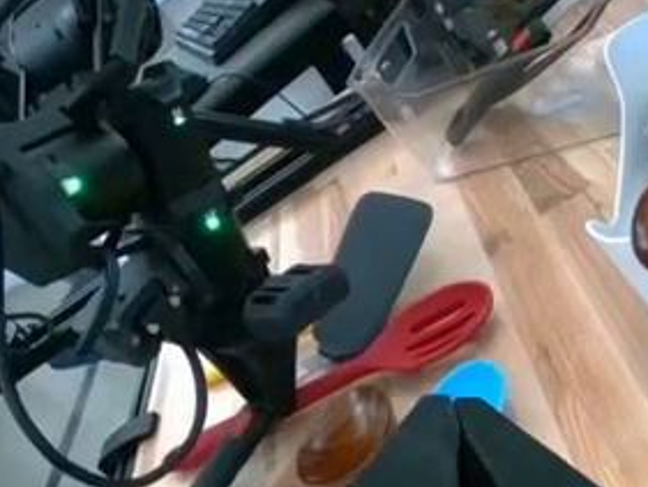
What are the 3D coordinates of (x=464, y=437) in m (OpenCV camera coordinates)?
(0.017, 0.023, 0.086)

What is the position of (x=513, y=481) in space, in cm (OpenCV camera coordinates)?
(1.9, 2.4, 7.3)

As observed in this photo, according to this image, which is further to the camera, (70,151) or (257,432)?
(257,432)

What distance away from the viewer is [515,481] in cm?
7.3

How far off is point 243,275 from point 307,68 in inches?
27.77

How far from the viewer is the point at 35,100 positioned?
42.5 centimetres

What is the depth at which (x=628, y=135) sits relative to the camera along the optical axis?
404mm

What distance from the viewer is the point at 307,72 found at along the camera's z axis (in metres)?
1.098

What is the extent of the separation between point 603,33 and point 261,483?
37.2 centimetres

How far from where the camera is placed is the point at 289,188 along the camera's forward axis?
807mm

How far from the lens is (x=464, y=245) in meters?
0.528

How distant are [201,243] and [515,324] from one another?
0.610 feet

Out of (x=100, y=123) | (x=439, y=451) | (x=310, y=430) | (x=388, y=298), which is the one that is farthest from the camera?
(x=388, y=298)

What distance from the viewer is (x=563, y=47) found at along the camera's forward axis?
0.498 metres

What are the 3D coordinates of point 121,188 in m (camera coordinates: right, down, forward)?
(-0.101, -0.027, 0.391)

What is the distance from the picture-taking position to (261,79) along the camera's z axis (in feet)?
3.500

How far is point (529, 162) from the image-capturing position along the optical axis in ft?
1.822

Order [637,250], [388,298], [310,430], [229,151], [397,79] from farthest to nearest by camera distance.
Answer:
1. [229,151]
2. [397,79]
3. [388,298]
4. [310,430]
5. [637,250]

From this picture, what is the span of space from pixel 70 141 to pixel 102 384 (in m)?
2.924

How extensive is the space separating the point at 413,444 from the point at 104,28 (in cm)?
36.5

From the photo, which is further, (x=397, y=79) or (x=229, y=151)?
(x=229, y=151)

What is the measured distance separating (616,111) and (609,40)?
84mm

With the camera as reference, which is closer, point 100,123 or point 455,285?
point 100,123
